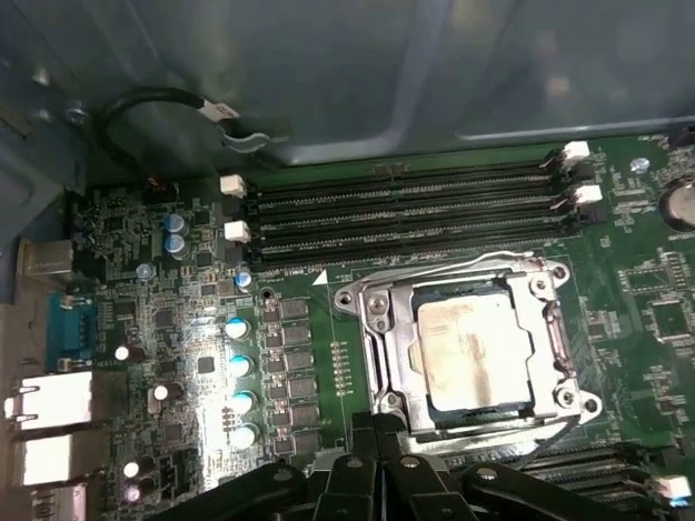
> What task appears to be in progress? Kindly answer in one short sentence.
A gripper appears to be working at or near the processor socket of a computer motherboard.
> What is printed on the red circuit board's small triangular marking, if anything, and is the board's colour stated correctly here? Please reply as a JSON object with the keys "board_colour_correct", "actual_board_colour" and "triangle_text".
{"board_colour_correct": false, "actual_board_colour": "green", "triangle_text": null}
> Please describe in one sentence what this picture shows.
The picture shows a computer motherboard inside a metal case, with a processor in its socket, memory slots above and below it, and a dark gripper at the bottom edge.
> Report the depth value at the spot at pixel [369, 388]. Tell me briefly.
Measured from the camera, the spot at pixel [369, 388] is 17.5 cm away.
